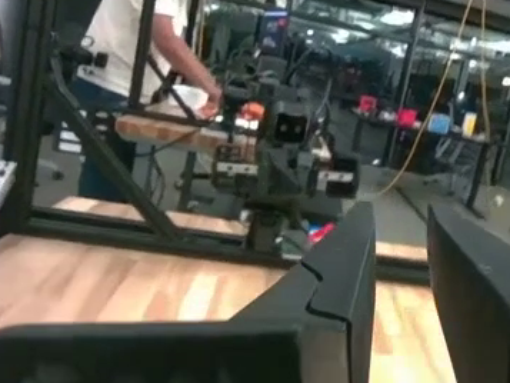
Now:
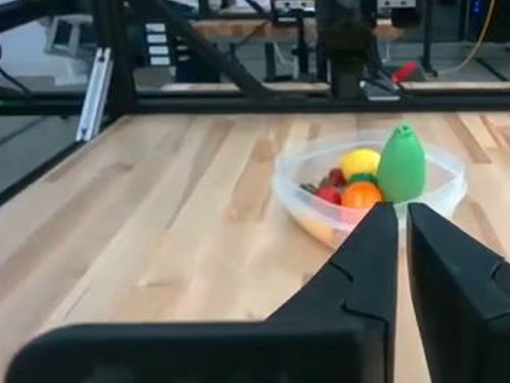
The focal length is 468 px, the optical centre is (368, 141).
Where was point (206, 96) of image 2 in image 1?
[109, 225]
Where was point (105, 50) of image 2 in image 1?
[8, 164]
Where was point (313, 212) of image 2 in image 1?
out of view
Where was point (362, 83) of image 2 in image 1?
[278, 239]
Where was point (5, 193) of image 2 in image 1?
out of view
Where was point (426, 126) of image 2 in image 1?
hidden
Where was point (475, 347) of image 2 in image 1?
on the gripper
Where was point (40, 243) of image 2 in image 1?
out of view
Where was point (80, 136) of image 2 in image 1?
out of view
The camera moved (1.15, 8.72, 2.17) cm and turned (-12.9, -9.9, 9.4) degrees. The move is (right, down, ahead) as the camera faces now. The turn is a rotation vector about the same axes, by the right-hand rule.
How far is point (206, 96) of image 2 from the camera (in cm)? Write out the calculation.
Match in image 1: (109, 225)
Lens distortion: small
With the camera's turn undone = (109, 225) rotated by (12.9, 9.9, -9.4) degrees = (218, 148)
Shift in y = 148 - 96 = 52 px
Pixels from centre = 148 - 141 = 7 px
Depth = (focal length × move down - pixels from centre × move ahead) / shift = (468 × 8.72 - 7 × 2.17) / 52 = (4080.96 - 15.19) / 52 = 4065.77 / 52 = 78.2 cm
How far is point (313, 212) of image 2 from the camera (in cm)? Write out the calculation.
Match in image 1: out of view, so can't triangulate
Estimated depth ≈ 39.9 cm
